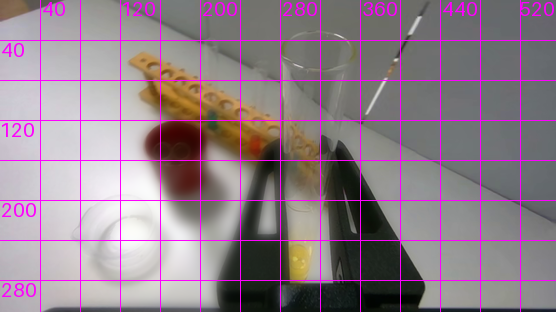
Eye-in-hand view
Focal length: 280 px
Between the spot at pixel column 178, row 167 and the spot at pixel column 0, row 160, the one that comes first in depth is the spot at pixel column 178, row 167.
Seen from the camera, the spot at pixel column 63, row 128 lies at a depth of 471mm.
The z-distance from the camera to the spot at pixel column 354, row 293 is 70mm.
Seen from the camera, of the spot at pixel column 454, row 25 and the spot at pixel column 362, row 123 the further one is the spot at pixel column 362, row 123.
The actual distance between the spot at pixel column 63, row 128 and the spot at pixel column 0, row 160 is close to 92mm.
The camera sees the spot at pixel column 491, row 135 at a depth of 465mm.
